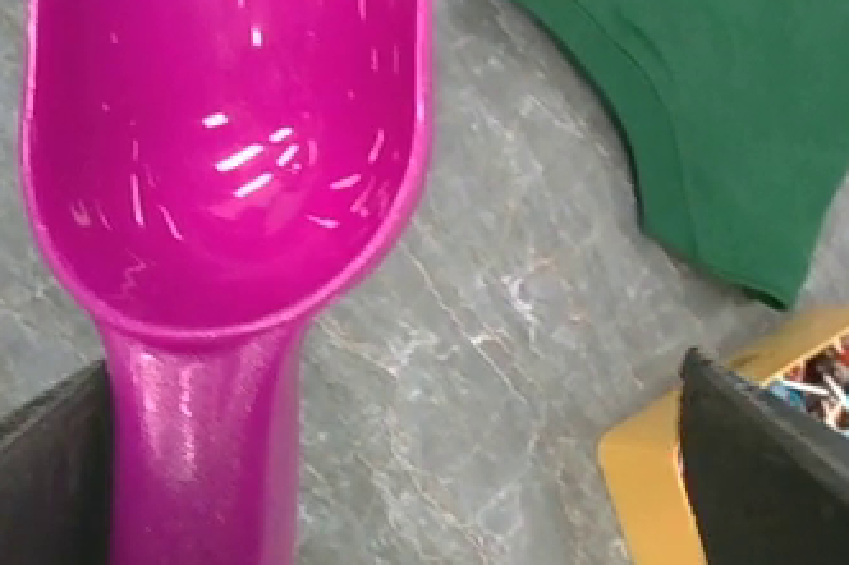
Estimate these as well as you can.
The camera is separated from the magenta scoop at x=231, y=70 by 157 mm.
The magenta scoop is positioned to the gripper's left.
